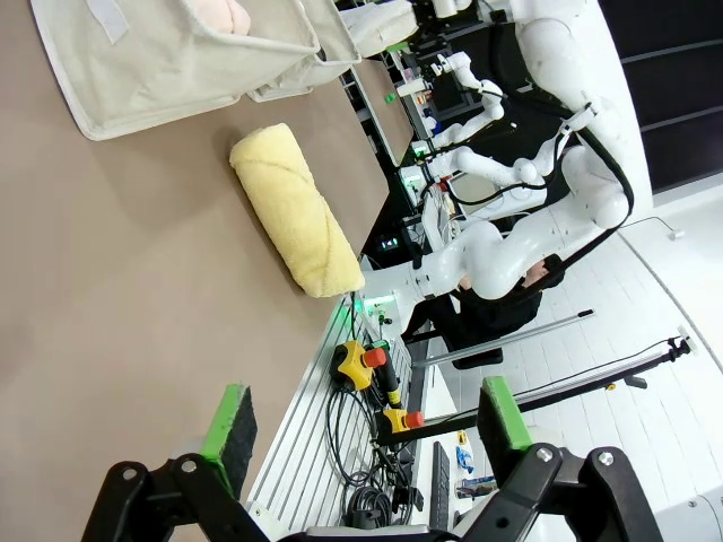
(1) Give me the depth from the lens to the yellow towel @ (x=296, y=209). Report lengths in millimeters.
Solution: 451 millimeters
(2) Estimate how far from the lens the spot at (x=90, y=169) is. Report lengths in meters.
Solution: 0.262 meters
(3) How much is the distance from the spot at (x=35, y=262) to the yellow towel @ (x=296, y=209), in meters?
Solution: 0.290 meters
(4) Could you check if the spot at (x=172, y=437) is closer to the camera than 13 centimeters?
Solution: no
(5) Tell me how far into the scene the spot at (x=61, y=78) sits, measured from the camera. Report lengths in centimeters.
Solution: 23.7 centimeters
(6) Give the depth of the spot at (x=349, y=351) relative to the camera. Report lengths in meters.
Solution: 0.823 meters
